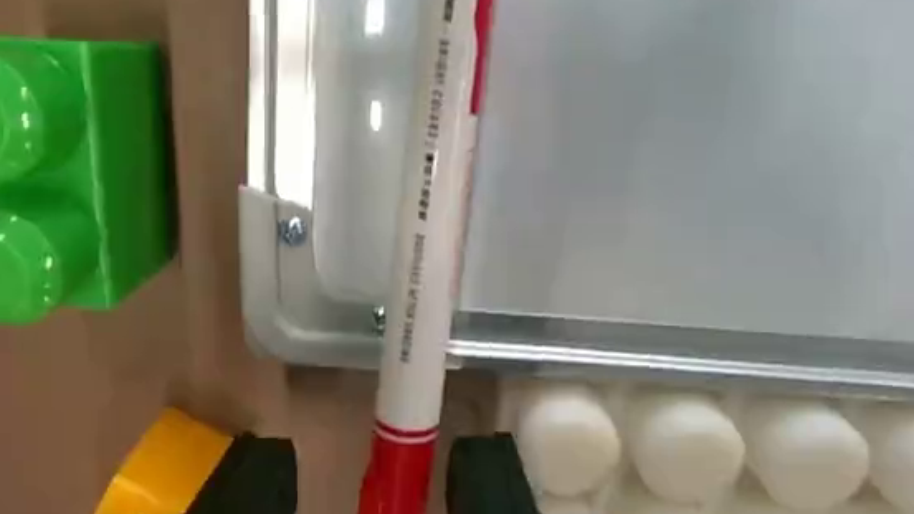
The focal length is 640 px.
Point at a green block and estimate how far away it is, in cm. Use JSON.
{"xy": [52, 124], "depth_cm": 12.9}
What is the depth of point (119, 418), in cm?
20.7
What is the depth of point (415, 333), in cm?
14.1
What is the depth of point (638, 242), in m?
0.155
